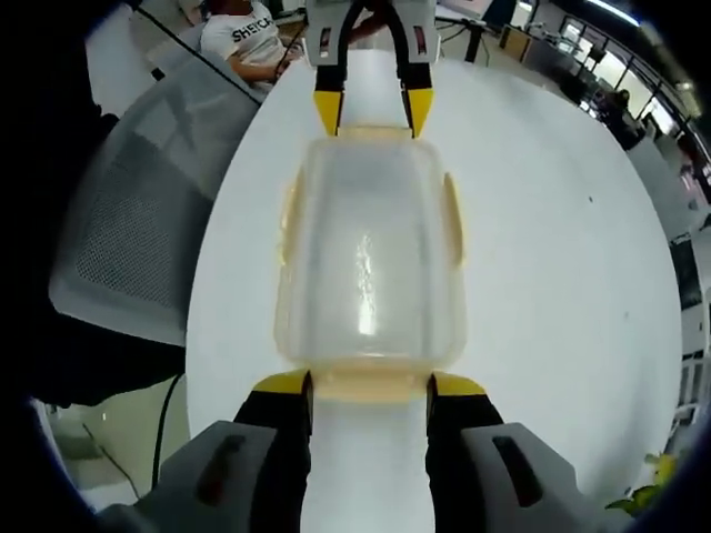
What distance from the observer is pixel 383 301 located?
0.178 m

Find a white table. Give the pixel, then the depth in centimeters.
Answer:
(554, 255), 21.6 centimeters

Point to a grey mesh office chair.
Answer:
(138, 223)

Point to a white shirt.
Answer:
(246, 32)

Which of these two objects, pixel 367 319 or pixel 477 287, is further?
pixel 477 287

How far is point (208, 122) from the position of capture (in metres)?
0.246

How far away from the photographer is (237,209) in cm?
24.0

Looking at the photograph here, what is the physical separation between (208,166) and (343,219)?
0.787 feet

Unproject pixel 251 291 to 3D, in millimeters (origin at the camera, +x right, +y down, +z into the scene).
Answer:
(-107, 20, 208)

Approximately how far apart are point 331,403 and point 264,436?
0.137 meters

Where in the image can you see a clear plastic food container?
[372, 271]

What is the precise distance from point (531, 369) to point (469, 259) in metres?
0.133

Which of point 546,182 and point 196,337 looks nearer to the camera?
point 196,337

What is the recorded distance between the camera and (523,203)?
240mm

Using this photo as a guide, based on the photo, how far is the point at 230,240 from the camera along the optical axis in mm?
227

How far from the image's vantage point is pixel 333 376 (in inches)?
4.34

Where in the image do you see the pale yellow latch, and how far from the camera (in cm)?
(370, 383), 11.1 cm

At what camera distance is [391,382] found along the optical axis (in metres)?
0.110

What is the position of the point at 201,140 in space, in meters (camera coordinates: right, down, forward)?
(-0.236, -0.190, 0.244)

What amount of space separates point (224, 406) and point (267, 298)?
120mm

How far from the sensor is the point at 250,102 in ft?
1.015
